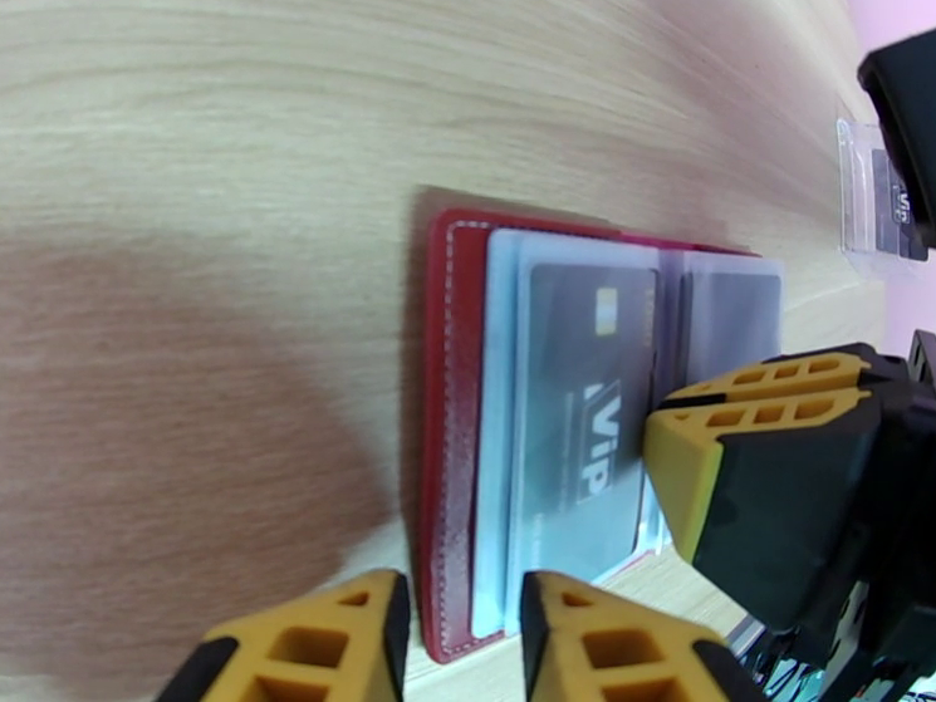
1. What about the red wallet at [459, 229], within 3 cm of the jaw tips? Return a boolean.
False
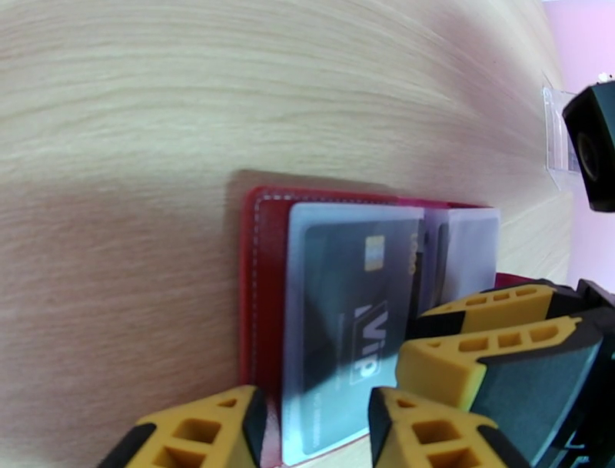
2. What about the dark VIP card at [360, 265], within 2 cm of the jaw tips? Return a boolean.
False
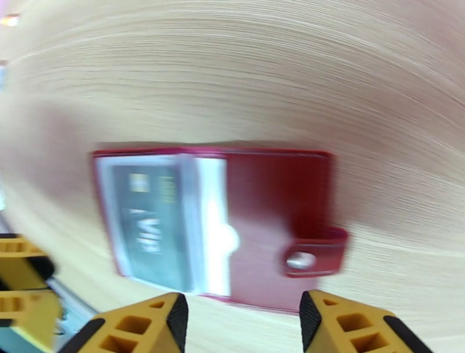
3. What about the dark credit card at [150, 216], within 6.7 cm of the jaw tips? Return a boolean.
False
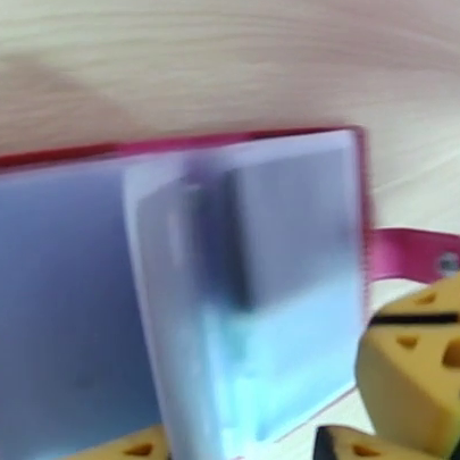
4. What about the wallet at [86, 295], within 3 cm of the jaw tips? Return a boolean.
False
